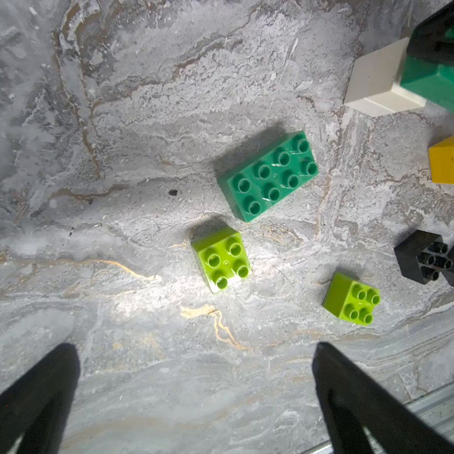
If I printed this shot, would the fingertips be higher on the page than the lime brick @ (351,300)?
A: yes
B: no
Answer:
B
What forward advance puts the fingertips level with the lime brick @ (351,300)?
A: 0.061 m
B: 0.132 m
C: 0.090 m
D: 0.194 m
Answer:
C
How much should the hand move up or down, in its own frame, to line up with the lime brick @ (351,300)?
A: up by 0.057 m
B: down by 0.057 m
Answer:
B
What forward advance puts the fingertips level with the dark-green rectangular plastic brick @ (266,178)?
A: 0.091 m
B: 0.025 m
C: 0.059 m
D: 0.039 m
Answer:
A
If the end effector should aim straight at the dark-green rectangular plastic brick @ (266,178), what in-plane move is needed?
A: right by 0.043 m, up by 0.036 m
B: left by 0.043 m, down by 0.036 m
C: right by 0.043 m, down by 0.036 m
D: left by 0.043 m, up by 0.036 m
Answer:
A
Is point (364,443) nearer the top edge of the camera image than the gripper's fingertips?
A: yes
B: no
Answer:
B
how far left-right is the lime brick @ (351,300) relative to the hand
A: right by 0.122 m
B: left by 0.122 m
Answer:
A
